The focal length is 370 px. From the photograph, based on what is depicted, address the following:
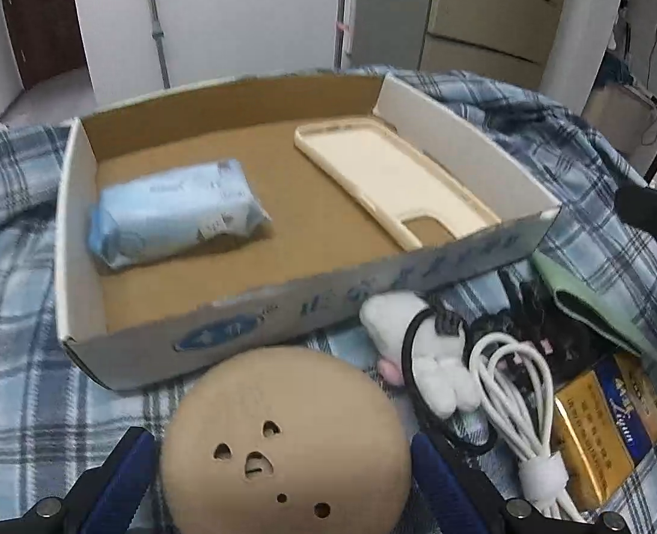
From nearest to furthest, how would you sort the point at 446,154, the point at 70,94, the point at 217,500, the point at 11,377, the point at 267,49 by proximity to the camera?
the point at 217,500 < the point at 11,377 < the point at 446,154 < the point at 267,49 < the point at 70,94

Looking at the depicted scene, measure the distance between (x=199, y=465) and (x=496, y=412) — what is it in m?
0.102

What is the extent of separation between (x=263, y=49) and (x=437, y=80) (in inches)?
42.00

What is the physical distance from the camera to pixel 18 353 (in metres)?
0.122

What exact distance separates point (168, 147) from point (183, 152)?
15 mm

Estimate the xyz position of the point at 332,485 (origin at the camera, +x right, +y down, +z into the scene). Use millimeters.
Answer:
(3, 61, 92)

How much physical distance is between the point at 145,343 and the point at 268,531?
6.8 cm

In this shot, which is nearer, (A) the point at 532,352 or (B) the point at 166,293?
(A) the point at 532,352

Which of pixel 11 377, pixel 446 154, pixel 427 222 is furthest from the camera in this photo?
pixel 446 154

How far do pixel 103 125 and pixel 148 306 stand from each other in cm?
14.5

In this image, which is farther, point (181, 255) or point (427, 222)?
point (427, 222)

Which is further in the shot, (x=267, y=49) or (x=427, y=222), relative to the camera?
(x=267, y=49)

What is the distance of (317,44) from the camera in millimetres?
1210

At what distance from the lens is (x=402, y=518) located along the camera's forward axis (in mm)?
104

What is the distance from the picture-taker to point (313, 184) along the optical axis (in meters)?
0.218

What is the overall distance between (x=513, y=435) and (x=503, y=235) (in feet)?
0.297

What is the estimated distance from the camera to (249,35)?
1.095 meters

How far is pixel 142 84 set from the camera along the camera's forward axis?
1066 millimetres

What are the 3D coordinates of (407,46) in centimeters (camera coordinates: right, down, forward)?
(25.3, -67.7, 96.1)

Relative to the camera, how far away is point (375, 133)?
10.80 inches

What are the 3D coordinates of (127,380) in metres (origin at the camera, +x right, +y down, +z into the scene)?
(-0.072, 0.039, 0.113)

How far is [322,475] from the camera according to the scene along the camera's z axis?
93 mm

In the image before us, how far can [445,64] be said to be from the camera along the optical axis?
928 millimetres
